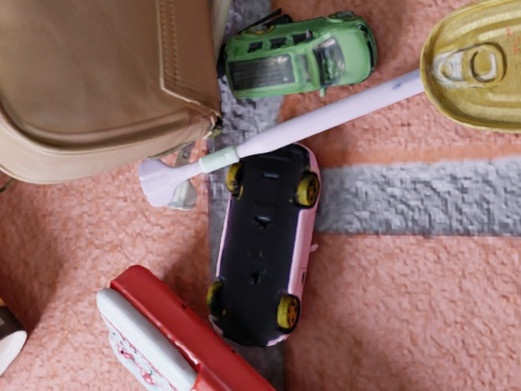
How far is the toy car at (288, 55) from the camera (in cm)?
58.8
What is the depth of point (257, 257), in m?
0.576
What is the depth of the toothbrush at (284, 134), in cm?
58.2
